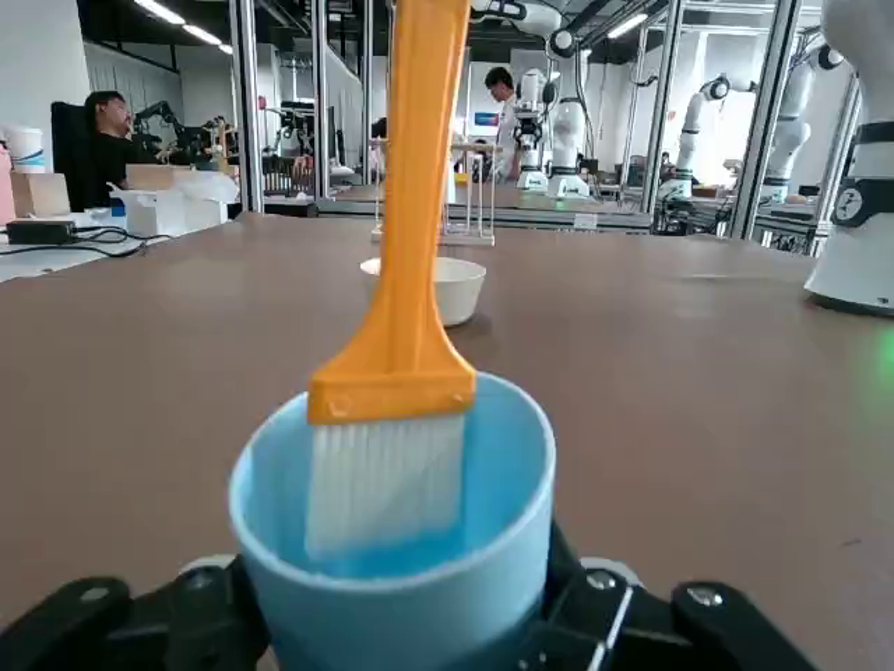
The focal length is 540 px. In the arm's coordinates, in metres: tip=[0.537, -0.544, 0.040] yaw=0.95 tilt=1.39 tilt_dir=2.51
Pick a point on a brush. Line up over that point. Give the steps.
Brush: at (402, 278)
Going straight down, the gripper lands at: (418, 641)
Offset right in the picture ~ -0.004 m
Offset up in the picture ~ -0.025 m (as if seen from straight overhead; perspective puts the point's pixel above the landing spot)
Picture right, in the arm's axes = (cos(yaw), sin(yaw)) = (cos(0.95), sin(0.95)) = (0.582, 0.813)
Picture up, in the arm's axes = (-sin(yaw), cos(yaw)) = (-0.813, 0.582)
Move = offset right * picture right + offset up * picture up = -0.004 * (0.582, 0.813) + (-0.025) * (-0.813, 0.582) = (0.018, -0.018) m
Goal = tip + move = (0.537, -0.544) + (0.018, -0.018) = (0.555, -0.562) m
Distance to move = sqrt(0.018**2 + (-0.018)**2) = 0.025 m
Lined up to begin with (within 0.02 m)? 0.025 >= 0.02, so no
